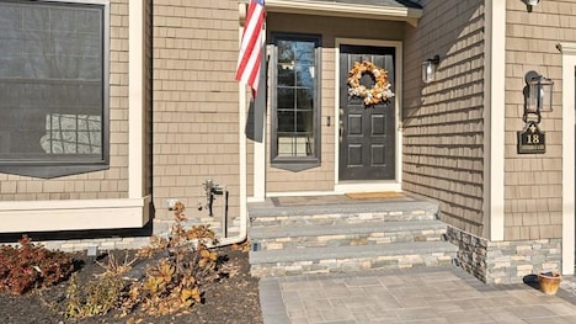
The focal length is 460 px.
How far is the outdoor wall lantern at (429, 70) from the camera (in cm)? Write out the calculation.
Edges: (435, 54), (426, 83)
True size ≈ 41.3 cm
Size in the image = sqrt((435 - 426)^2 + (83 - 54)^2) = 30 px
Distance = focal length * true size / size in the image = 460 * 41.3 / 30 = 633.3 cm
